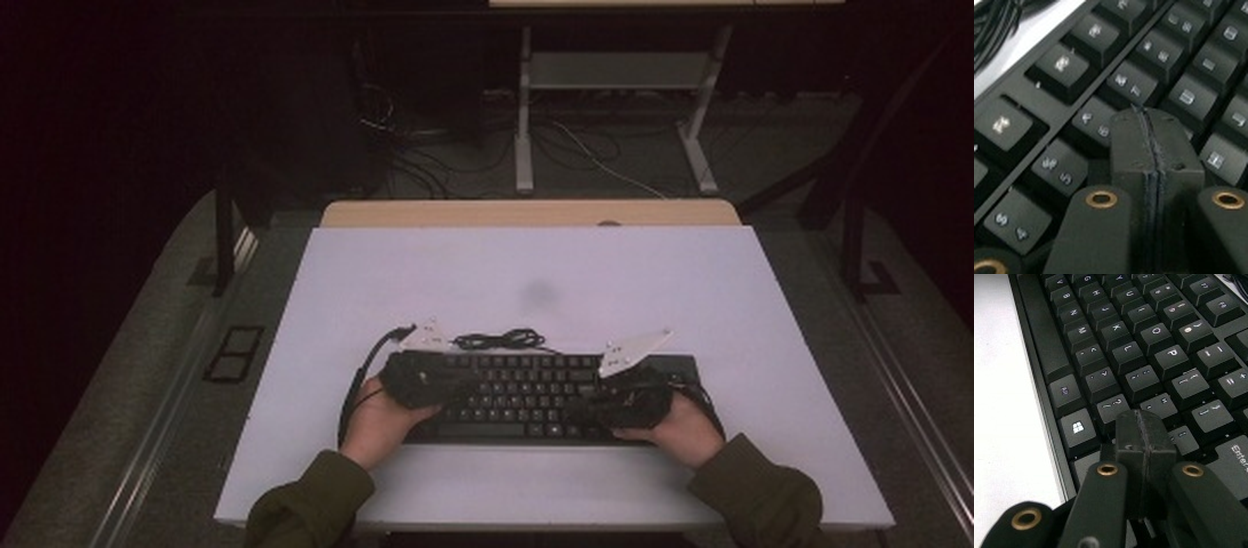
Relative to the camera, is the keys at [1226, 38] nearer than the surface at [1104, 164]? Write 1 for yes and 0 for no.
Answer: 0
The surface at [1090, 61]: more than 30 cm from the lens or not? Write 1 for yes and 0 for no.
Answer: 0
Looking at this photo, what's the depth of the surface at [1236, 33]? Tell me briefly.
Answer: Depth: 14.5 cm.
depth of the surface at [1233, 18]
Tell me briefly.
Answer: It's roughly 15.0 cm from the lens.
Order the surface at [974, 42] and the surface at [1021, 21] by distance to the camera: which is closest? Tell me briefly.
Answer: The surface at [974, 42], I think.
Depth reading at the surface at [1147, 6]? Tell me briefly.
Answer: Approximately 14.3 cm.
